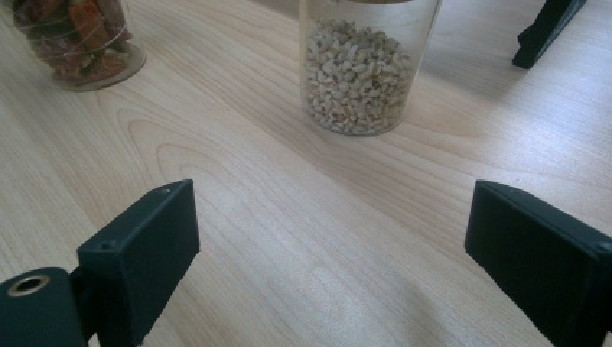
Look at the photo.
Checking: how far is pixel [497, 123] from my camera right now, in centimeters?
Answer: 21.5 centimeters.
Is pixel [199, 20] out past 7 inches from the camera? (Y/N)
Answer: Y.
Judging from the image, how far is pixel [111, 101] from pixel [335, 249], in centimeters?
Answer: 20.9 centimeters.
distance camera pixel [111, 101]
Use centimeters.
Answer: 24.3 centimeters.
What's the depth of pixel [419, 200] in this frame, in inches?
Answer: 6.9 inches.
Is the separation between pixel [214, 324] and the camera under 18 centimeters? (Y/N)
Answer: Y.
